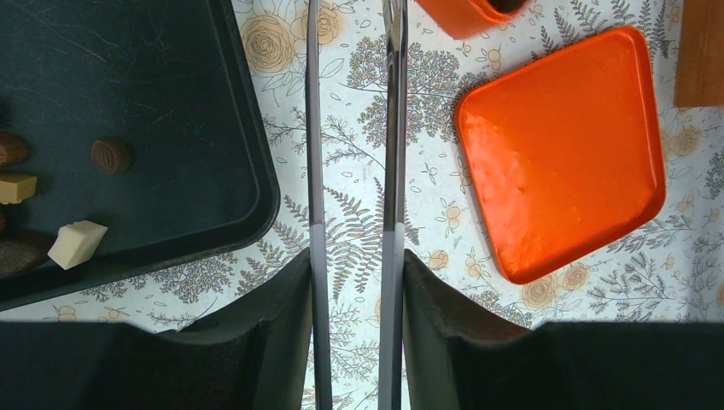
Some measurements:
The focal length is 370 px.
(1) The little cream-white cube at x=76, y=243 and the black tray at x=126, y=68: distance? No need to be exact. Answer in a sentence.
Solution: The vector from the little cream-white cube at x=76, y=243 to the black tray at x=126, y=68 has a length of 12 centimeters.
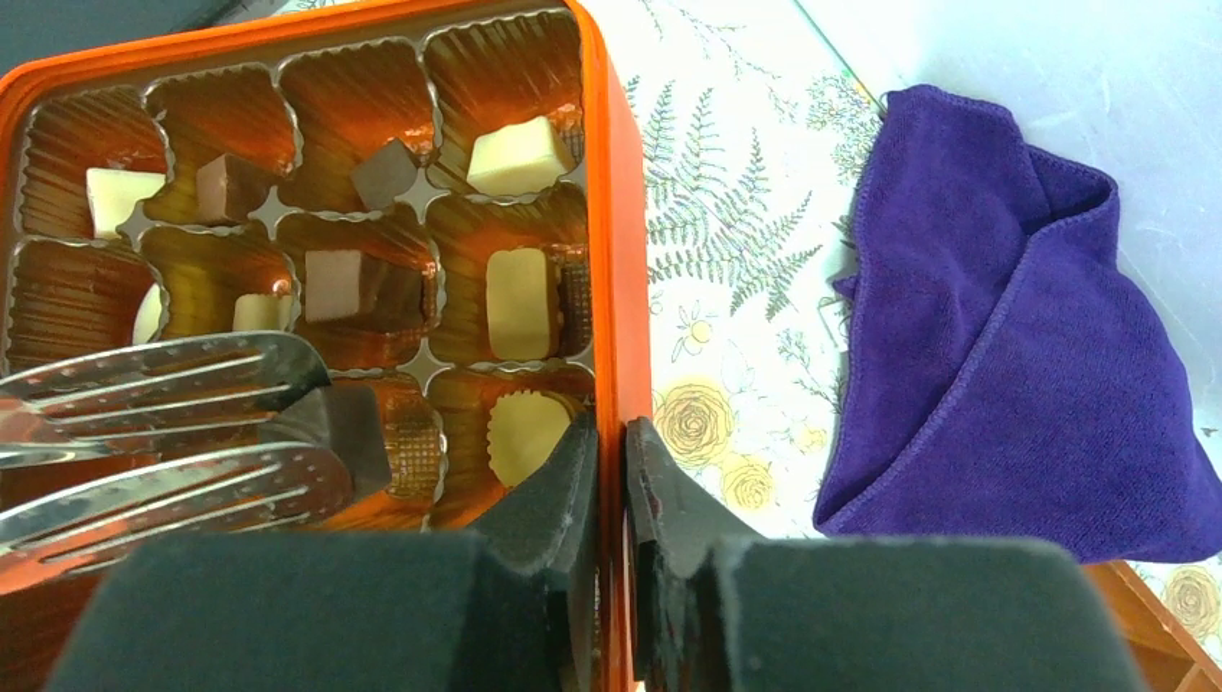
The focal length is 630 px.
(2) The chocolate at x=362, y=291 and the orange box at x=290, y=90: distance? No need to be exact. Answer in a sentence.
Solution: The vector from the chocolate at x=362, y=291 to the orange box at x=290, y=90 has a length of 6 centimeters.
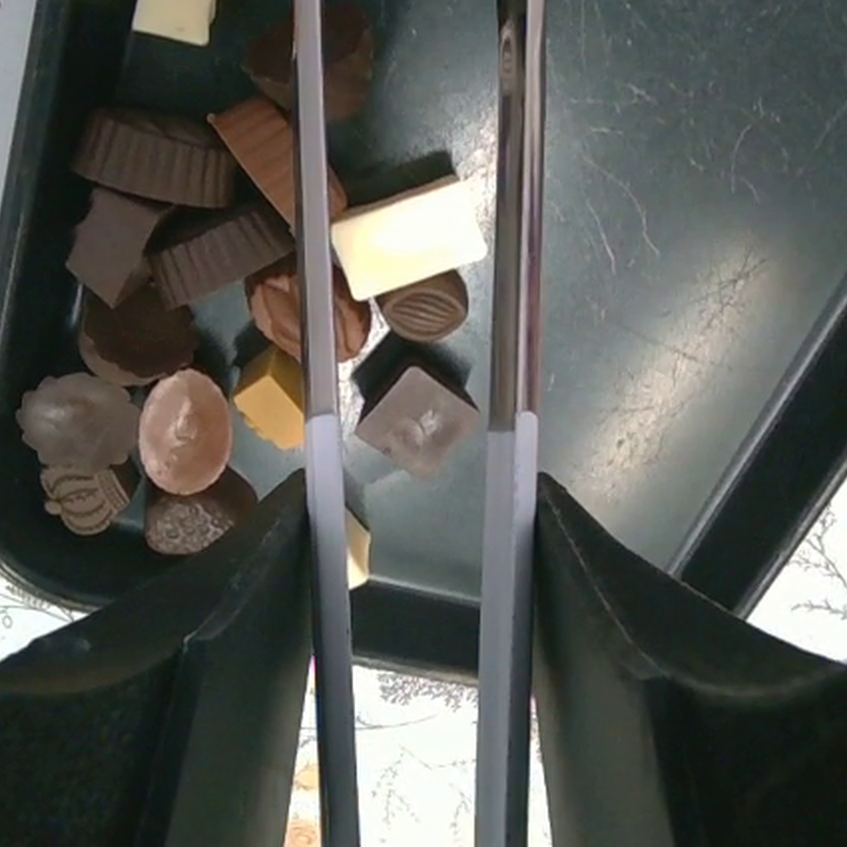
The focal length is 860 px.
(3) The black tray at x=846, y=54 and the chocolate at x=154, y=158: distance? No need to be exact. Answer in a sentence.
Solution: The vector from the black tray at x=846, y=54 to the chocolate at x=154, y=158 has a length of 17 centimeters.
